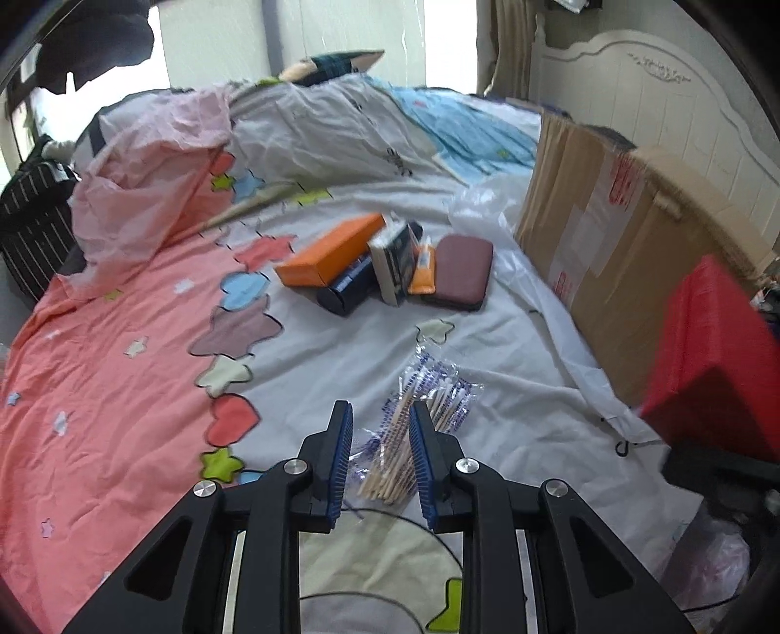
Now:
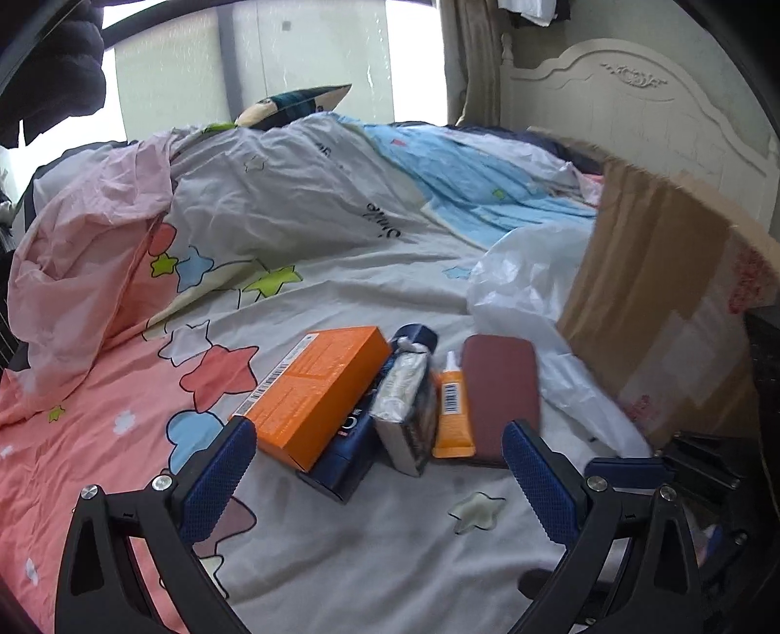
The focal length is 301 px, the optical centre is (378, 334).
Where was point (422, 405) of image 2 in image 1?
[400, 246]
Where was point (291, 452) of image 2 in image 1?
[319, 269]
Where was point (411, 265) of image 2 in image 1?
[416, 194]
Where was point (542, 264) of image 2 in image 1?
[515, 200]
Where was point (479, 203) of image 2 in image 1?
[483, 158]
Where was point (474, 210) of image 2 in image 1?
[477, 163]
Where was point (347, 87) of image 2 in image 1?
[381, 52]
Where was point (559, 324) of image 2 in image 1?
[514, 233]
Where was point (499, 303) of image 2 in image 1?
[471, 216]
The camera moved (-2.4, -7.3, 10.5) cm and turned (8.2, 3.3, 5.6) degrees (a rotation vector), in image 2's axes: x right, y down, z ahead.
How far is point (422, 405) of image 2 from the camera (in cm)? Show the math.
Same point in image 1: (400, 246)
Lens distortion: small
Corrected for the turn = (400, 246) rotated by (-8.2, -3.3, -5.6) degrees = (376, 290)
Parallax in y = 290 − 405 = -115 px
Pixels from centre = 290 − 334 = -44 px
Depth = (focal length × move down − pixels from centre × move ahead) / parallax = (301 × (-7.3) − (-44) × 10.5) / (-115) = (-2197.3 − (-462)) / (-115) = -1735.3 / (-115) = 15.1 cm
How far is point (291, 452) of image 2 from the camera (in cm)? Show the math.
Same point in image 1: (319, 269)
Lens distortion: too large to triangulate
Estimated depth ≈ 13.9 cm
